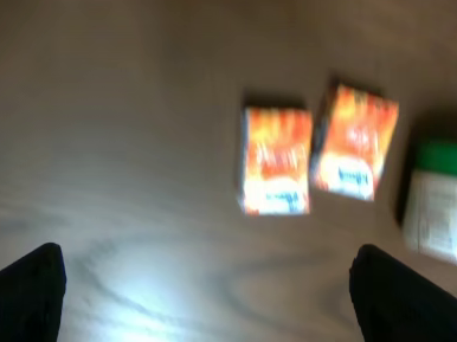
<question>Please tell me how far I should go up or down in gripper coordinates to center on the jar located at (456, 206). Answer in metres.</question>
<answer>It's 0.099 m down.</answer>
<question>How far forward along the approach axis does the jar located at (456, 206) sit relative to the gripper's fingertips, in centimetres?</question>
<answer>Close to 15.2 cm.</answer>
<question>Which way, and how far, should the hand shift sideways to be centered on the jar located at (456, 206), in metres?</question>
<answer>Just about 0.182 m to the right.</answer>
